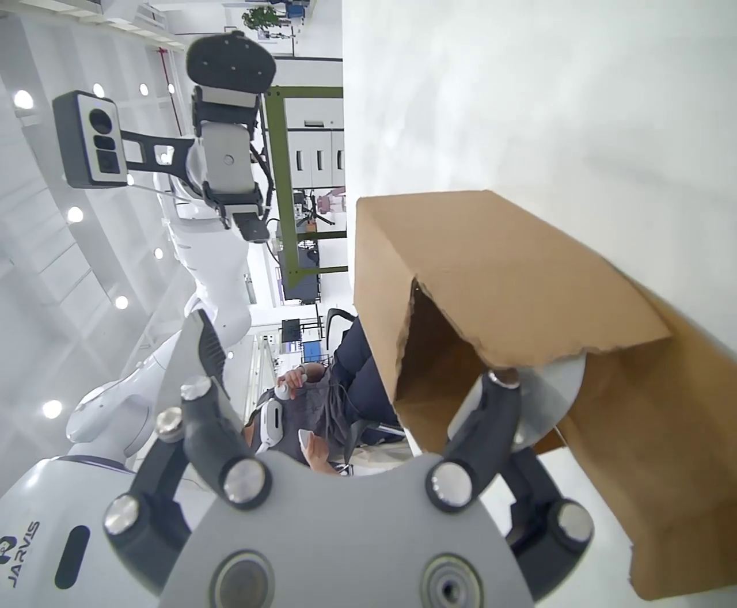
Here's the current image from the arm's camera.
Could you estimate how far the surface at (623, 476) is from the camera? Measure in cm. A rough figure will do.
9 cm
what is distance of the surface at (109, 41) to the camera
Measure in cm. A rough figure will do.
434 cm
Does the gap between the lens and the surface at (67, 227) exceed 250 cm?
Yes
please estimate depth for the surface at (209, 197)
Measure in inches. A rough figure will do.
9 in
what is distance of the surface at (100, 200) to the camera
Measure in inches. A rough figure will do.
170 in
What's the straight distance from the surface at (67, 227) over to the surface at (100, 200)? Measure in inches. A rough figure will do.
32 in
